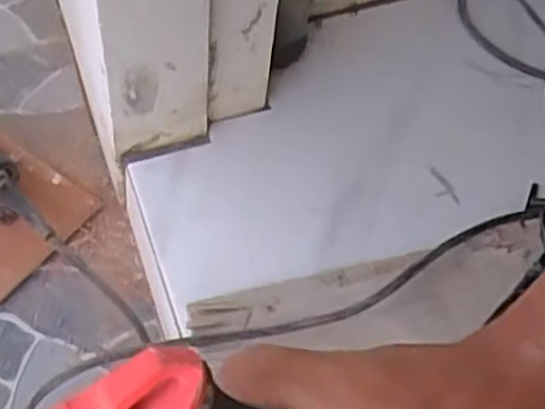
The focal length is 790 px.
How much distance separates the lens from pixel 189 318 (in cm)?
54.2

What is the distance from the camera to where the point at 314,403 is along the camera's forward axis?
0.22 metres

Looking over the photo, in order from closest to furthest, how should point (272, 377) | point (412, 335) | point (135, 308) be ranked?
1. point (272, 377)
2. point (412, 335)
3. point (135, 308)

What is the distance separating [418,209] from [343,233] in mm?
65

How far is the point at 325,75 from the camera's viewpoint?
2.251ft

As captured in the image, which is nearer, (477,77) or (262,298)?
(262,298)

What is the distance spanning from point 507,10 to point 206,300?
41.4 cm

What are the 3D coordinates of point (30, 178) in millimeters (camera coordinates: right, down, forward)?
(-212, -22, 679)

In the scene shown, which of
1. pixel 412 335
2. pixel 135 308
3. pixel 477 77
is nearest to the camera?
pixel 412 335

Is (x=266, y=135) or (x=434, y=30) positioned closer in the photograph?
(x=266, y=135)

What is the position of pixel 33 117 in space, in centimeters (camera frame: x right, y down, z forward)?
(-22.6, -8.2, 72.7)

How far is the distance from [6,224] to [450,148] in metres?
0.37

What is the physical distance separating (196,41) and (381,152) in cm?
19.0

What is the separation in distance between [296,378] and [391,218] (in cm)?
38.5

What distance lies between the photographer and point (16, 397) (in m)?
0.59

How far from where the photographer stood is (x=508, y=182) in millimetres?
644

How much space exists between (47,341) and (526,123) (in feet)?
1.42

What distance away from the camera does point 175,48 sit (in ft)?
1.75

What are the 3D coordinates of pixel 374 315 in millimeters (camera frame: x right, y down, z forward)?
(68, 75, 549)

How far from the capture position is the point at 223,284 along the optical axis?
0.57 metres

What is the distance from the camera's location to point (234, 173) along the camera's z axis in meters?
0.63

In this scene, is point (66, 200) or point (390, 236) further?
point (66, 200)

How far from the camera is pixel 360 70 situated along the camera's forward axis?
69.7 centimetres
